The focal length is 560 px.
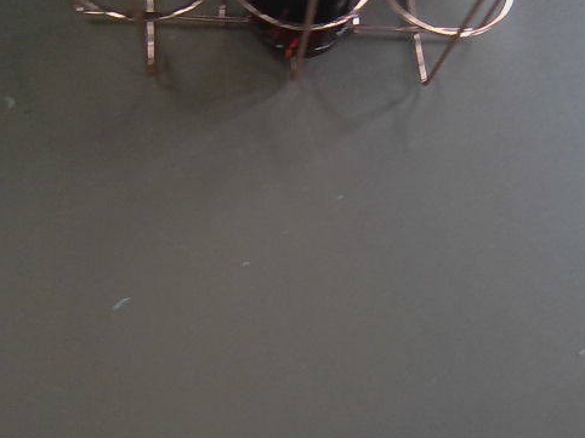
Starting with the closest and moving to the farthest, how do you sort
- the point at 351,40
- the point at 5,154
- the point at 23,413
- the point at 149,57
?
1. the point at 23,413
2. the point at 5,154
3. the point at 149,57
4. the point at 351,40

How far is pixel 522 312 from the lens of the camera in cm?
35.1

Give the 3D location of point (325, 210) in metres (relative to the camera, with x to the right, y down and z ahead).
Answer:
(0.021, -0.005, 0.348)

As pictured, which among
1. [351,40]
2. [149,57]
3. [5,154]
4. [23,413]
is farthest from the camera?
[351,40]

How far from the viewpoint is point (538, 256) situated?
36.5 cm

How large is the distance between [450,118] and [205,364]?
230 mm

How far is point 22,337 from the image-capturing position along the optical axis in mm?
292

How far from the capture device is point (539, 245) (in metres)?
0.368

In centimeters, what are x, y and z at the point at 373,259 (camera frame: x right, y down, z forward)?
(4.9, 2.4, 34.3)

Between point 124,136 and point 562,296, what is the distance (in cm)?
29.2

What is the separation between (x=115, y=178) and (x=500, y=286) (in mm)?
244

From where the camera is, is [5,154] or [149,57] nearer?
[5,154]

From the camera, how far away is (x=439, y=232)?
357mm

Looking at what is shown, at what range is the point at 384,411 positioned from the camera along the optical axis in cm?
31.6

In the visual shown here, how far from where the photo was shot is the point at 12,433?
0.913 ft

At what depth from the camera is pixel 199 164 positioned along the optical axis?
0.343 meters

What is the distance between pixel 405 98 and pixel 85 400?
0.890ft

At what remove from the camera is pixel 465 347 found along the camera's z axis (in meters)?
0.337

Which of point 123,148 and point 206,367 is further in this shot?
point 123,148

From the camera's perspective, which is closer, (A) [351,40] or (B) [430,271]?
(B) [430,271]

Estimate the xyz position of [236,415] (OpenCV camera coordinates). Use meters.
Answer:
(-0.031, 0.107, 0.302)

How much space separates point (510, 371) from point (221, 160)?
0.219m

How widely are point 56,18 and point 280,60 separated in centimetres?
13.6
